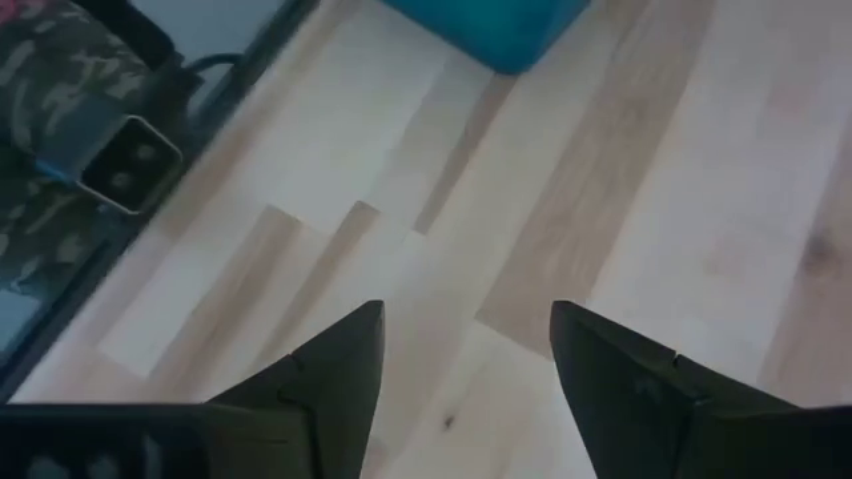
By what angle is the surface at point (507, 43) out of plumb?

approximately 3°

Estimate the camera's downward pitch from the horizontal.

approximately 73°

